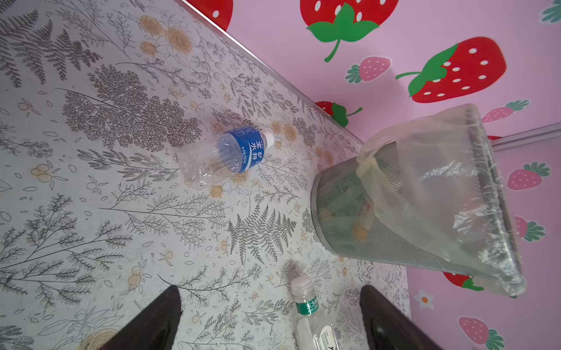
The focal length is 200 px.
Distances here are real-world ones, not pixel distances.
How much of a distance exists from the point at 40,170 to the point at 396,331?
320 millimetres

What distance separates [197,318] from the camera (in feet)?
0.879

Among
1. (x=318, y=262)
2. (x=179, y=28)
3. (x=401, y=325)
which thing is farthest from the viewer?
(x=318, y=262)

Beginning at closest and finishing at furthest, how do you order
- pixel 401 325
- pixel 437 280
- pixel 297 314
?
pixel 401 325
pixel 297 314
pixel 437 280

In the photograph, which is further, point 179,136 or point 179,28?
point 179,28

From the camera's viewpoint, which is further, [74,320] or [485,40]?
[485,40]

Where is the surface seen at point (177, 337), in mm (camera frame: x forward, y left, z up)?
(250, 121, -184)

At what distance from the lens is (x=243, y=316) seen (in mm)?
309

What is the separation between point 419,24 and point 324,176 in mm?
323

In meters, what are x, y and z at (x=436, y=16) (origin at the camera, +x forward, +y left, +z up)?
(0.360, -0.299, 0.288)

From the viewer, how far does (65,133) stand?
8.66 inches

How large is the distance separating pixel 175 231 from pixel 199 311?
0.109 m

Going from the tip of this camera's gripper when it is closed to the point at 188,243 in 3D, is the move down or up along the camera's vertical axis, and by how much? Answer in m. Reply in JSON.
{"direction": "down", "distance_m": 0.027}

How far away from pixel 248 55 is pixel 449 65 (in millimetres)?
450

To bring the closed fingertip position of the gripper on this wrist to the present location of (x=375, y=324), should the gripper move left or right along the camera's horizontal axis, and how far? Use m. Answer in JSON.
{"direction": "right", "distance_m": 0.043}

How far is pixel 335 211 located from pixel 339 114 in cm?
34.0

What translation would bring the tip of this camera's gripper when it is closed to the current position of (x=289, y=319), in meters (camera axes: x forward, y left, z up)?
(0.267, -0.031, -0.181)

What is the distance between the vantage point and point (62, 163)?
0.214 metres

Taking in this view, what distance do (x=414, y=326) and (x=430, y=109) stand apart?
2.252 feet

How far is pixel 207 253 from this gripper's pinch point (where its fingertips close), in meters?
0.225

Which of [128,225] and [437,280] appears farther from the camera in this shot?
[437,280]

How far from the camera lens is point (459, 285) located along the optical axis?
65.2cm

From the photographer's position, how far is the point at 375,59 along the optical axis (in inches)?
17.44

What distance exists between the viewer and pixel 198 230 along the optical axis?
29.0 centimetres

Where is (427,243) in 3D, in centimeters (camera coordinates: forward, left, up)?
(26.2, -20.8, -7.5)

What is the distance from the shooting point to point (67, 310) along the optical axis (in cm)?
19.7

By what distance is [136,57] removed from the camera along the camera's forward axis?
0.280 meters
